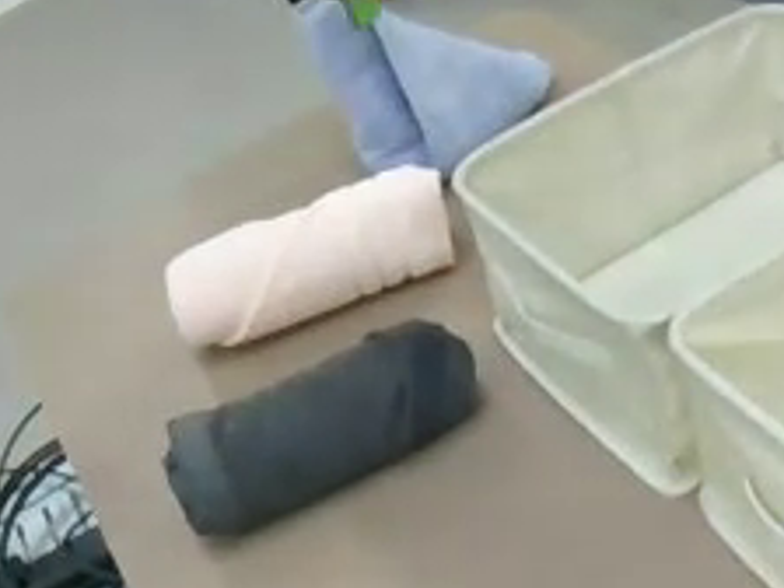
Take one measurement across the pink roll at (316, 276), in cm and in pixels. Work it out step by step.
Physical size ≈ 7.8 cm
Edges: (293, 212), (330, 311)
Apparent size = √((330 - 293)² + (311 - 212)²) = 106 px
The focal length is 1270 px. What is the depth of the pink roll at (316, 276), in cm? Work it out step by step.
Distance from the camera = focal length · physical size / apparent size = 1270 · 7.8 / 106 = 93.5 cm
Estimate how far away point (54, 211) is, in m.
2.94
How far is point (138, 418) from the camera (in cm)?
93.2
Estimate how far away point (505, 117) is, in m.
1.04
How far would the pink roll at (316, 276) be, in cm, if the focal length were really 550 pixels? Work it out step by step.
Distance from the camera = focal length · physical size / apparent size = 550 · 7.8 / 106 = 40.5 cm
